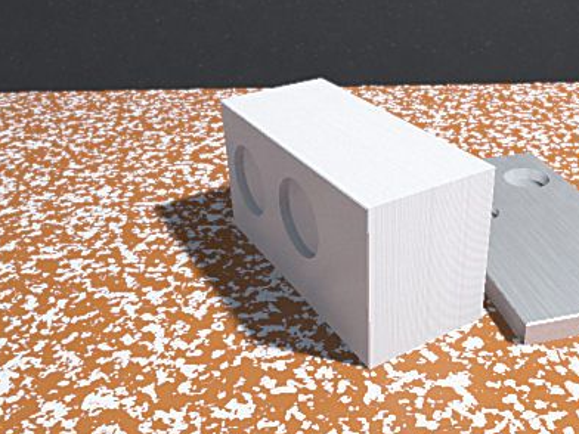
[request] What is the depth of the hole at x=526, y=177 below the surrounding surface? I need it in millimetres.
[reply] 6 millimeters
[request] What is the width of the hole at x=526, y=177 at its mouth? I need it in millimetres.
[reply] 22 millimeters
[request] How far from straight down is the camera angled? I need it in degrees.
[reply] 60 deg
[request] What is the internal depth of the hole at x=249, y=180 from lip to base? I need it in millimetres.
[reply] 4 millimeters
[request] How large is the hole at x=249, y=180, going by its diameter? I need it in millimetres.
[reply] 32 millimeters
